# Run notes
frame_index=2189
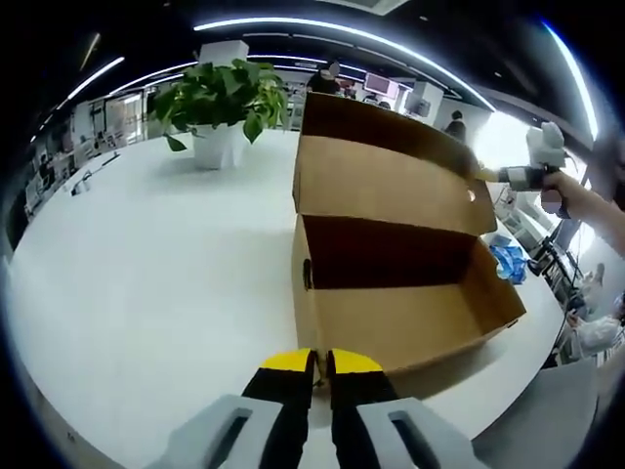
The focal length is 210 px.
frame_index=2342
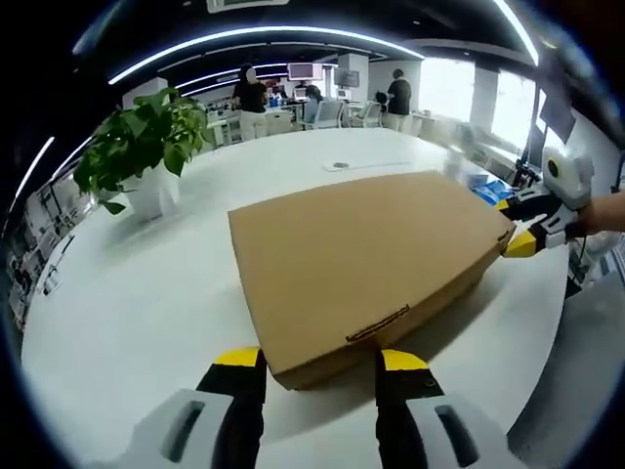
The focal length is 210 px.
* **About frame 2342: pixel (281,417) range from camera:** 13 cm.
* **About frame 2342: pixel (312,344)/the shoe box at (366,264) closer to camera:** Pixel (312,344).
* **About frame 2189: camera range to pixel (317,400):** 16 cm.
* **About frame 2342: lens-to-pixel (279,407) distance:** 14 cm.
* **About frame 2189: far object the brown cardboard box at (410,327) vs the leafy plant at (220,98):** The leafy plant.
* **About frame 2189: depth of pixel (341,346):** 19 cm.
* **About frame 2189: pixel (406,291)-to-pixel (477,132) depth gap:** 312 cm.
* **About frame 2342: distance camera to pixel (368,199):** 18 cm.
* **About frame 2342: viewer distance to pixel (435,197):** 19 cm.
